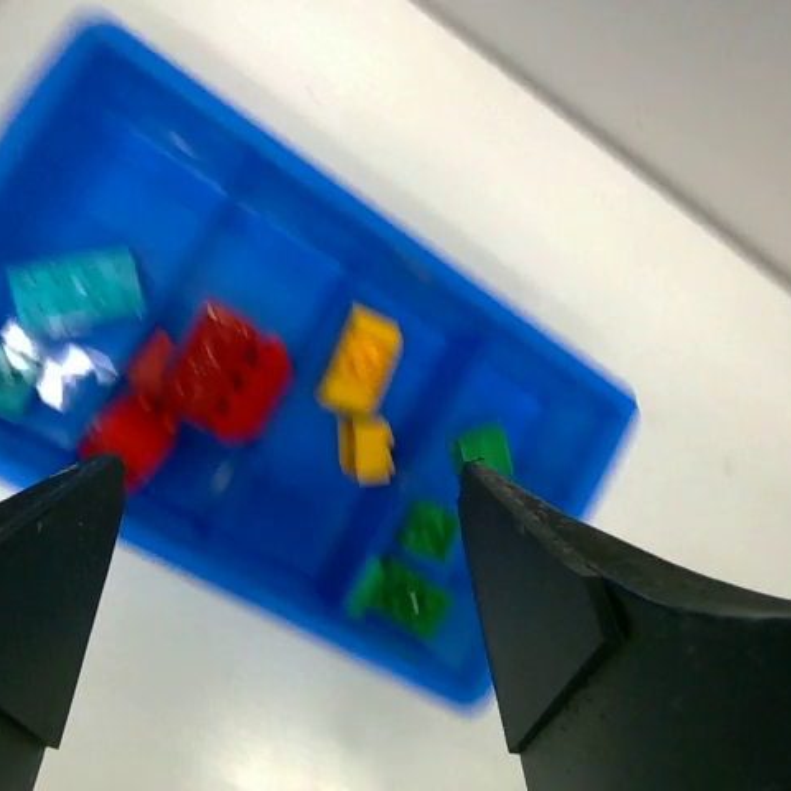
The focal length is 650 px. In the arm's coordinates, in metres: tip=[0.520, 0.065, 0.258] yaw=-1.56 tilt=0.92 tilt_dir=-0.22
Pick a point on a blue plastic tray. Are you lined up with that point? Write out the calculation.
Blue plastic tray: at (280, 272)
Where the gripper would land if lowered vertically: (188, 430)
Offset right in the picture ≈ 0.053 m
Offset up in the picture ≈ 0.093 m
Picture right, in the arm's axes = (cos(yaw), sin(yaw)) = (cos(-1.56), sin(-1.56)) = (0.011, -1.000)
Picture up, in the arm's axes = (-sin(yaw), cos(yaw)) = (1.000, 0.011)
Move = offset right × picture right + offset up × picture up = 0.053 × (0.011, -1.000) + 0.093 × (1.000, 0.011) = (0.094, -0.052) m
Target = tip + move = (0.520, 0.065) + (0.094, -0.052) = (0.614, 0.013) m
Length of the move = √(0.094² + (-0.052)²) = 0.107 m
Lined up (within 0.02 m)? 0.107 ≥ 0.02, so no
